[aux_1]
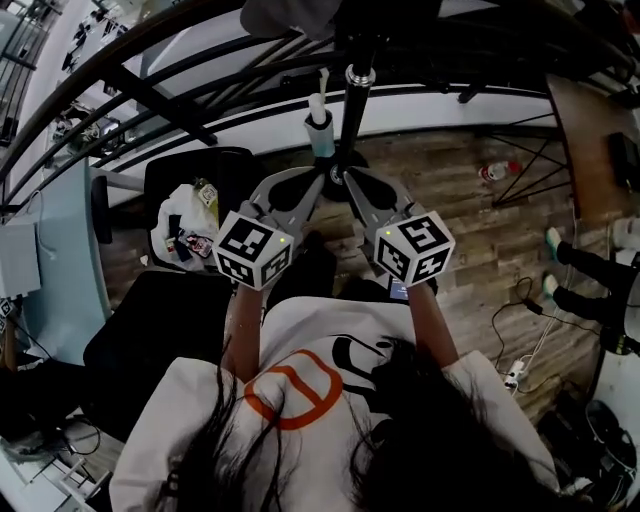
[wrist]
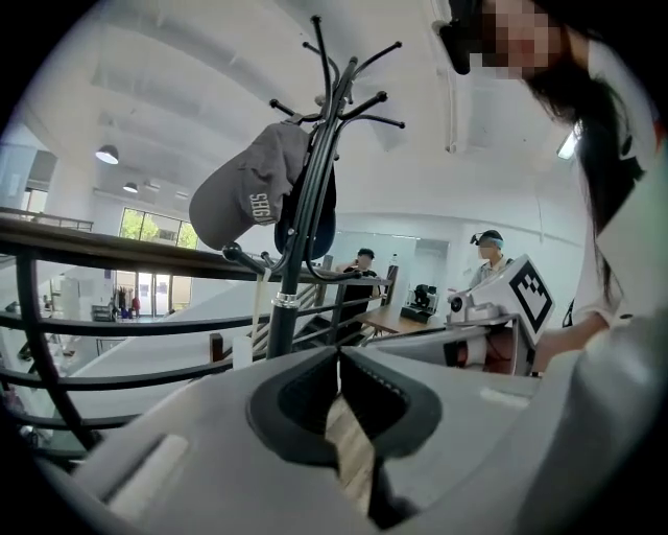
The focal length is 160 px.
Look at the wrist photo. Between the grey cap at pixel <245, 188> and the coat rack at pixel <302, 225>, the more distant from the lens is the coat rack.
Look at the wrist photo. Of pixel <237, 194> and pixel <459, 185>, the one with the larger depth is pixel <459, 185>.
